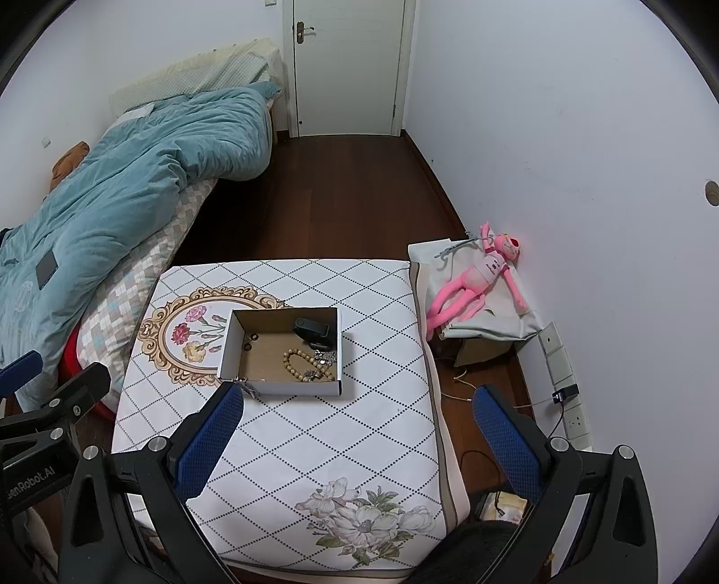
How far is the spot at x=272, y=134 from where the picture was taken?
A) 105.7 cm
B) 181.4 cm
B) 181.4 cm
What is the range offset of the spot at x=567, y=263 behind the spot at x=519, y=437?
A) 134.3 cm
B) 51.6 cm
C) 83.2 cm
B) 51.6 cm
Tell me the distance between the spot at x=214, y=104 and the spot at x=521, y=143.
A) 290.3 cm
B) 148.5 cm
B) 148.5 cm
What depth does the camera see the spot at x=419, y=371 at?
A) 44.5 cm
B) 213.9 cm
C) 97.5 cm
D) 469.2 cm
A) 44.5 cm
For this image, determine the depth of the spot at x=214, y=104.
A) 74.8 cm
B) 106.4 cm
B) 106.4 cm
